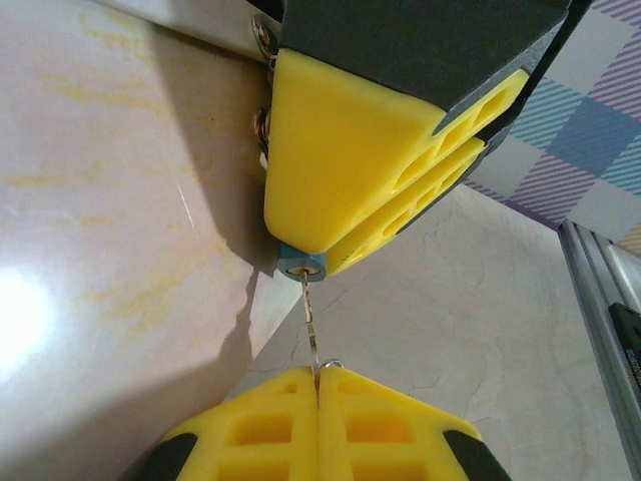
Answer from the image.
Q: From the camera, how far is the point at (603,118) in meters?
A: It's roughly 0.547m from the lens.
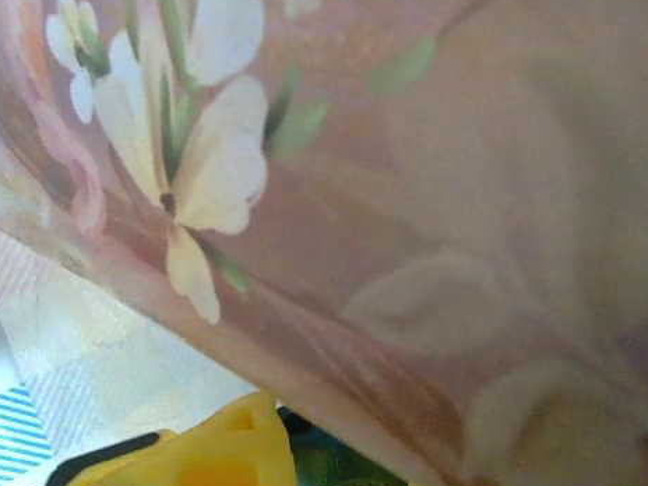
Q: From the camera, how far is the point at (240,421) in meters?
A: It's roughly 0.080m from the lens.
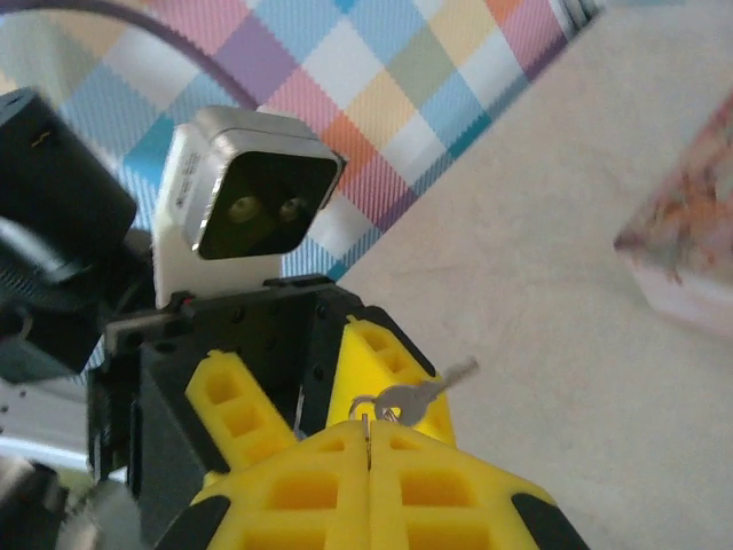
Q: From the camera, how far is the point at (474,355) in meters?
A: It's roughly 0.470m from the lens.
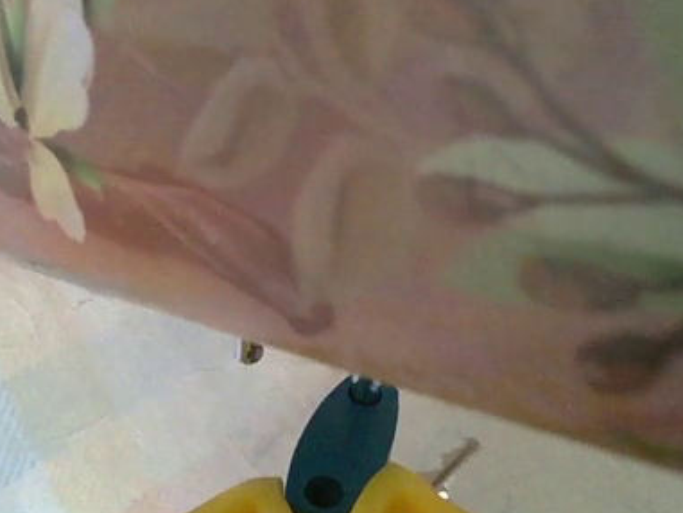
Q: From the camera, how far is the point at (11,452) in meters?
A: It's roughly 0.424m from the lens.
